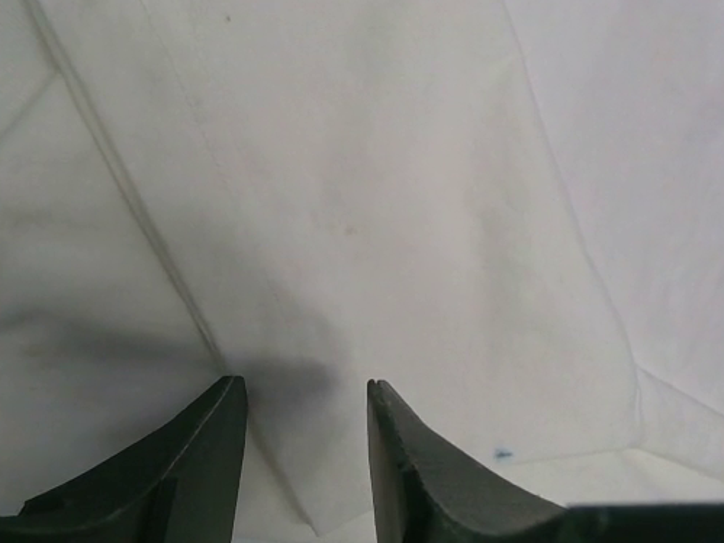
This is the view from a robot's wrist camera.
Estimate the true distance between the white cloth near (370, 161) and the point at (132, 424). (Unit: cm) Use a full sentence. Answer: Taking depth into account, the white cloth near (370, 161) and the point at (132, 424) are 9.7 centimetres apart.
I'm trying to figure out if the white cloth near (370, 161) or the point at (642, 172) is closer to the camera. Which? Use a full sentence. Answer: Between the point at (642, 172) and the white cloth near (370, 161), the nearer to the camera turns out to be the white cloth near (370, 161).
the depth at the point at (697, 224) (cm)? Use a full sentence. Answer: From the lens, the point at (697, 224) is about 25.7 centimetres away.
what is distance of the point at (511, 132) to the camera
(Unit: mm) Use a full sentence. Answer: In camera coordinates, the point at (511, 132) has a depth of 190 millimetres.
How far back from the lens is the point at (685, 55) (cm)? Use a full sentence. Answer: The camera is separated from the point at (685, 55) by 22.9 centimetres.
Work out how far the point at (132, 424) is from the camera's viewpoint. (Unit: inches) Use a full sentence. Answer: Relative to the camera, the point at (132, 424) sits at a depth of 5.6 inches.
